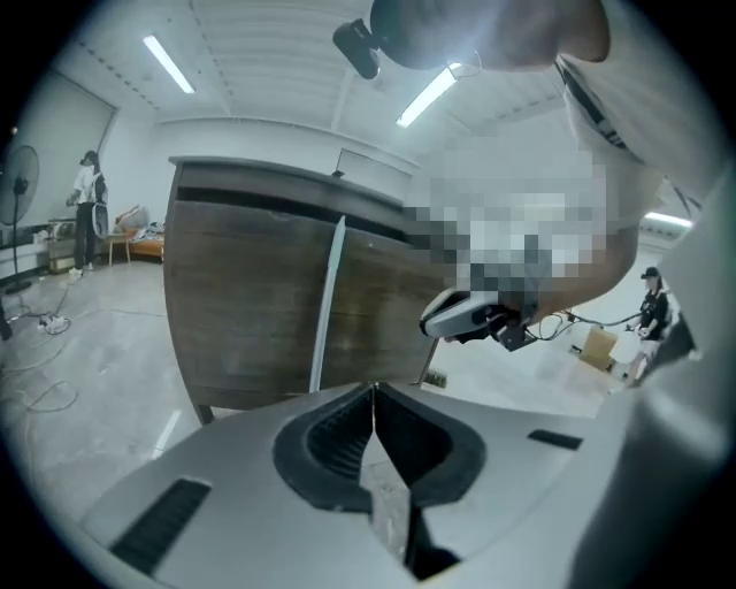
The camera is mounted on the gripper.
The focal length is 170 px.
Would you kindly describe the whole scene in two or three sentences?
A wide, round-edged view shows a bright room with white walls, long ceiling lights and a shiny pale floor, with a large dark wooden piece of furniture in the middle. A person with a pixelated face leans in from the upper right, while two people in dark caps stand farther back, one on the left near a standing fan and one on the right. The gripper's pale body and black jaws fill the bottom of the picture, and cables lie on the floor at the left.
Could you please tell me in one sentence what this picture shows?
It is a fisheye view from a gripper camera of a room with a dark wooden piece of furniture, a person close to the camera whose face is blurred out, and other people in the background.
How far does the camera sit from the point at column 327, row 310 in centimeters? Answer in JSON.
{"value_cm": 39.3}
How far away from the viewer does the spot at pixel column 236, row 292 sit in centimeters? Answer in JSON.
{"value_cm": 31.5}
